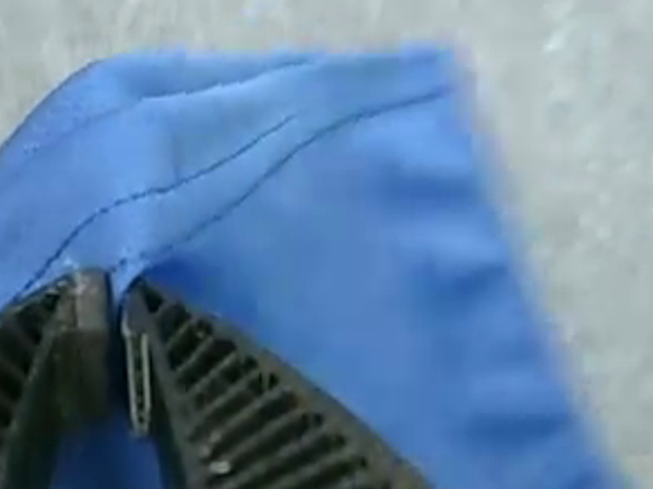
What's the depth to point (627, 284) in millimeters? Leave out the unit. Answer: 379
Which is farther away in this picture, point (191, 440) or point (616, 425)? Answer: point (616, 425)
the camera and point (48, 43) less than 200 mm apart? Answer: no
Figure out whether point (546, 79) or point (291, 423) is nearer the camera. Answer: point (291, 423)
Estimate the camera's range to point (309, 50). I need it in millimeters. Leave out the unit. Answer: 354
